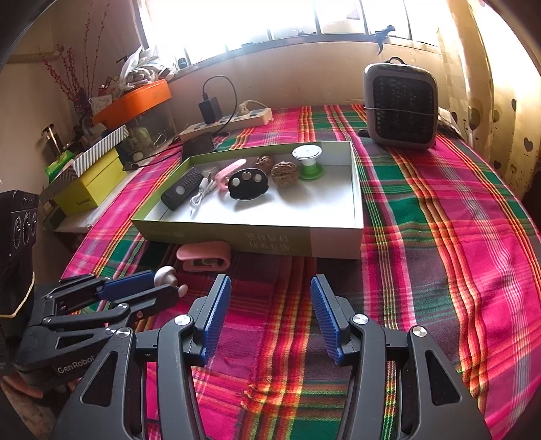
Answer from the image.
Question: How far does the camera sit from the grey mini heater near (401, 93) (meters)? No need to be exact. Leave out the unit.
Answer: 0.20

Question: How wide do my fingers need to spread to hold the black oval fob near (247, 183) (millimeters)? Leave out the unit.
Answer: 46

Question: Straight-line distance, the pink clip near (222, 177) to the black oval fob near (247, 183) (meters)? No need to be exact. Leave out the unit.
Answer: 0.04

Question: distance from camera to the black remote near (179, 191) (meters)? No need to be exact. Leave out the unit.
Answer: 0.25

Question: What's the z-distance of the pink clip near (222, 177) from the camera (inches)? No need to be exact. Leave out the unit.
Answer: 10

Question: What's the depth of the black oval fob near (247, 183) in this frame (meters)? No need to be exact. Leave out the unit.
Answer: 0.23

